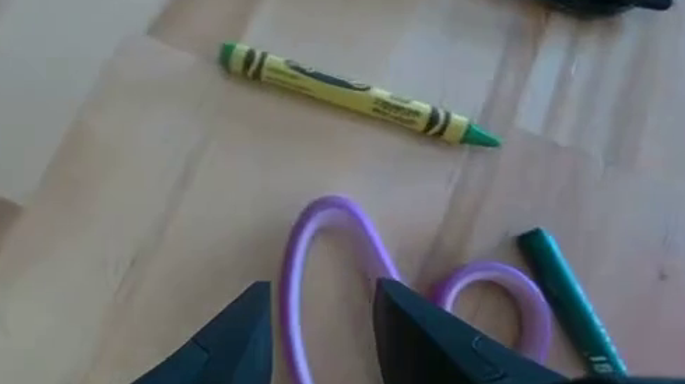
Q1. Quick check: if the gripper pushes 8.2 mm straight ahead, do the fingertips stop short of the scissors @ [347, 319]?
A1. Yep

Q2. Looking at the image, are the gripper's fingertips to the left or to the right of the crayon @ [361, 97]?
A2. Left

Q3. Relative to the scissors @ [347, 319], is the gripper on the right?
A3. Nope

Q4. Determine whether the crayon @ [361, 97] is down or up from the scissors @ [347, 319] in the image.
A4. Up

Q5. Suppose the gripper extends 110 mm forward. Do the fingertips end up short of the point level with the crayon @ [361, 97]?
A5. Nope

